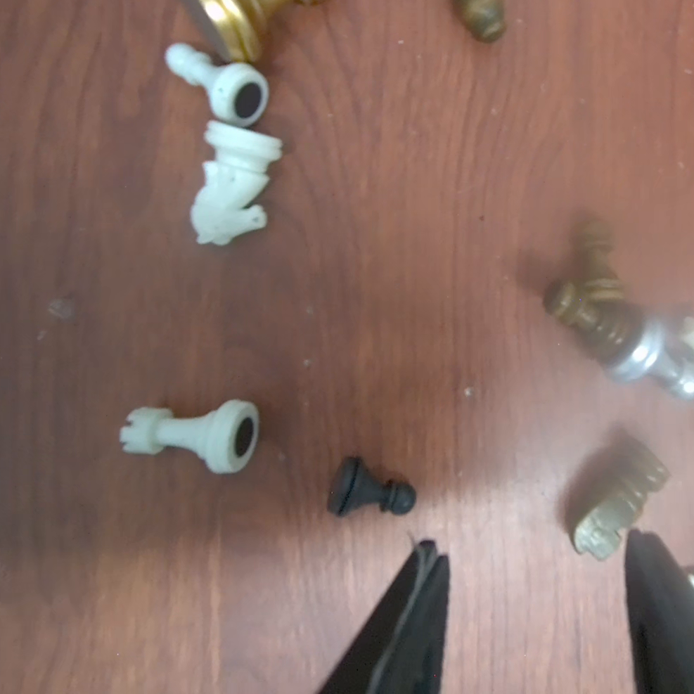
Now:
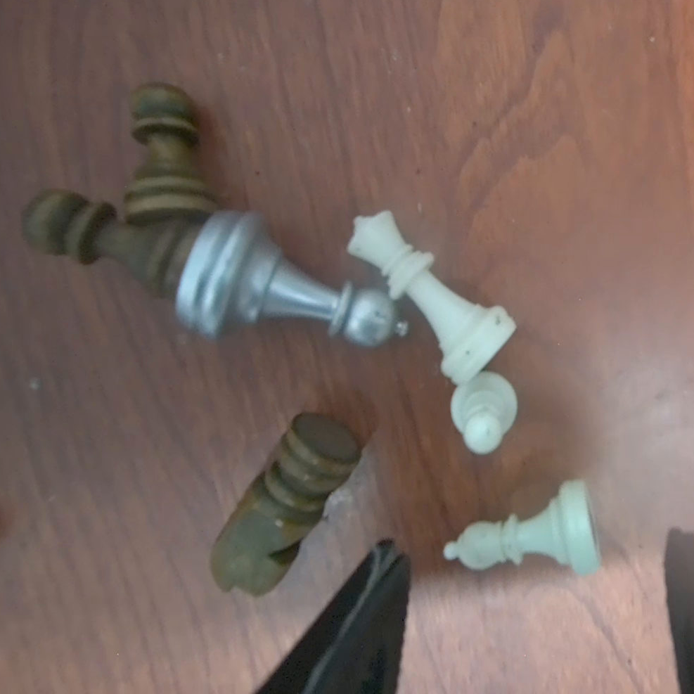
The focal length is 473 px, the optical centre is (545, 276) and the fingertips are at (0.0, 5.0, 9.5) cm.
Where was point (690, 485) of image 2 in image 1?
out of view
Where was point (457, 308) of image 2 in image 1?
out of view
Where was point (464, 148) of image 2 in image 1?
out of view
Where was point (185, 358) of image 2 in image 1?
[560, 389]
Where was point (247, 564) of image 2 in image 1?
[599, 537]
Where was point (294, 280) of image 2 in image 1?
[664, 352]
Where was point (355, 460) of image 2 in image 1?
[670, 473]
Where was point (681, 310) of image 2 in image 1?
out of view
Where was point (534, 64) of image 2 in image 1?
out of view
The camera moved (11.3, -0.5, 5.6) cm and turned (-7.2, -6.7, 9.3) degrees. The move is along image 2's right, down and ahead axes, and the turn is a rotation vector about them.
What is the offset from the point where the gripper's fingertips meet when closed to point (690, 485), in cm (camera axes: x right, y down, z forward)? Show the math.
Same point in image 1: out of view, so can't triangulate
Depth ≈ 13.2 cm
Right of the camera ≈ 4.1 cm
Down from the camera ≈ 5.5 cm
From the fingertips = (right, down, depth) - fingertips = (4.1, 5.5, 13.2) - (0.0, 5.0, 9.5) = (4.1, 0.5, 3.7) cm
Between the fingers? no
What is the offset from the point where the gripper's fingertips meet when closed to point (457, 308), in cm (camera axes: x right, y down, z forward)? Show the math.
Same point in image 1: out of view, so can't triangulate
Depth ≈ 10.7 cm
Right of the camera = (x - centre x) × depth / focal length = (457 - 545) × 10.7 / 473 = -2.0 cm
Down from the camera = (y - centre y) × depth / focal length = (308 - 276) × 10.7 / 473 = 0.7 cm
From the fingertips = (right, down, depth) - fingertips = (-2.0, 0.7, 10.7) - (0.0, 5.0, 9.5) = (-2.0, -4.3, 1.2) cm
Between the fingers? no
